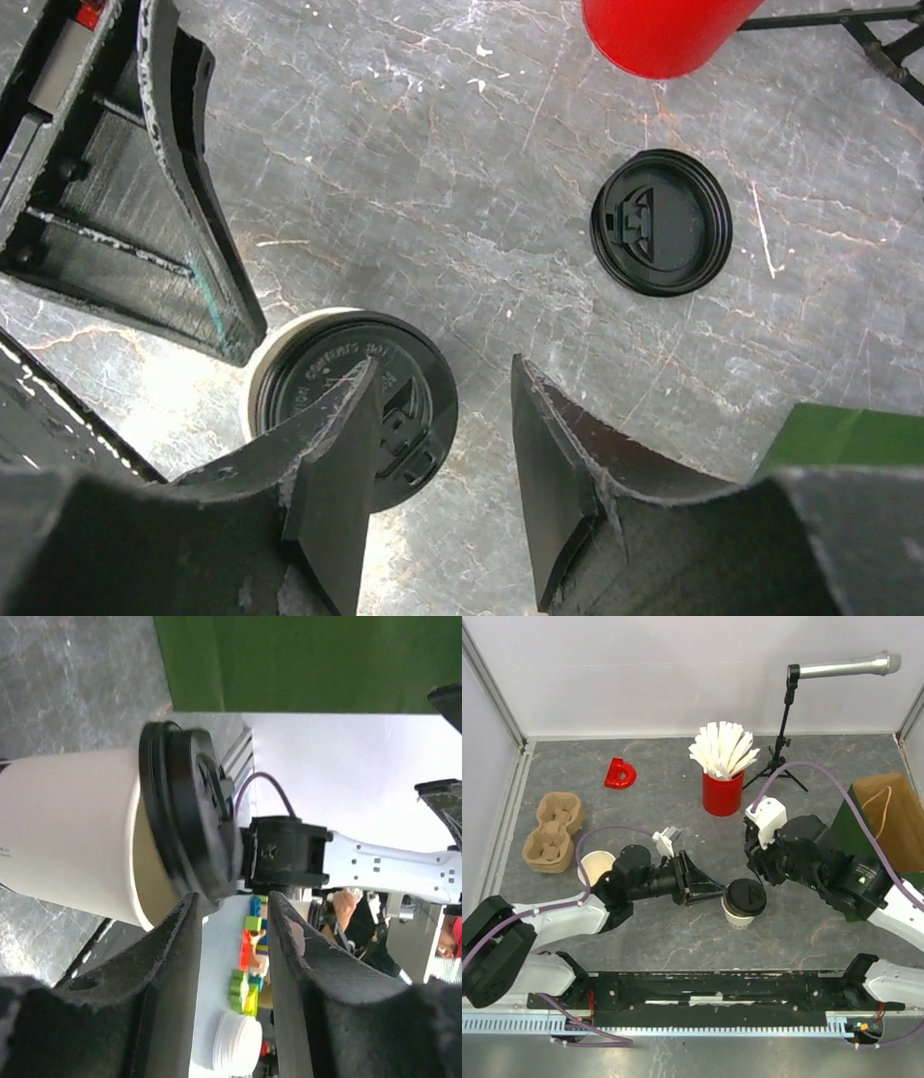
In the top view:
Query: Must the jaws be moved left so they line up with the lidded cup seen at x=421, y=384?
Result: yes
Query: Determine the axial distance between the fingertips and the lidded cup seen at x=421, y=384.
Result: 48 mm
